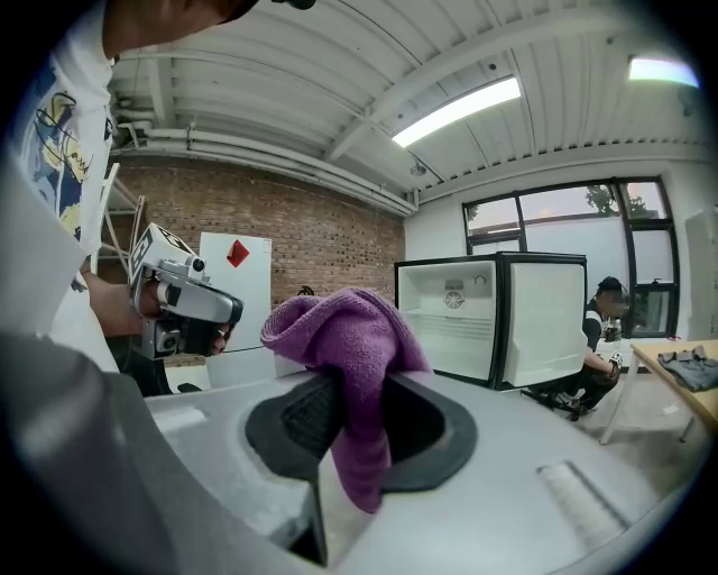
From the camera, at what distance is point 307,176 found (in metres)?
1.741

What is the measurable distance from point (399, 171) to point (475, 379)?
258.4 cm

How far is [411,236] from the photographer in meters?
3.023

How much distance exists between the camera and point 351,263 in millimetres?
2333

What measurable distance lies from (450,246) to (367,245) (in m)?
1.345

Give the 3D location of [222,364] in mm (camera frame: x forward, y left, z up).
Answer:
(896, 959, -547)

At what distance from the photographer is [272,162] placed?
4.504ft

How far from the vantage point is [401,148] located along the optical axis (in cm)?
168.2

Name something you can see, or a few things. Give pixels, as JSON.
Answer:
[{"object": "cloth", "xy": [347, 336]}, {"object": "fridge", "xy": [456, 320]}]

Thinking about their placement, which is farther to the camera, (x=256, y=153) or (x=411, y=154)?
(x=411, y=154)

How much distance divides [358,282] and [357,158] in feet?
5.533

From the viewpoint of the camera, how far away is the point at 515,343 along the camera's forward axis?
13.39 inches

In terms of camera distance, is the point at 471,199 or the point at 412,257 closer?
the point at 471,199

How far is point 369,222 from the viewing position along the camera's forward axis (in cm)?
254.6

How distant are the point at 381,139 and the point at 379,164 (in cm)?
45.3

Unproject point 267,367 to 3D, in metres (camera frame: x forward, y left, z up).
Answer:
(1.102, 0.719, -0.629)

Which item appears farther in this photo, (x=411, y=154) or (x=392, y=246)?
(x=392, y=246)

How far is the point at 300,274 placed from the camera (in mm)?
1861
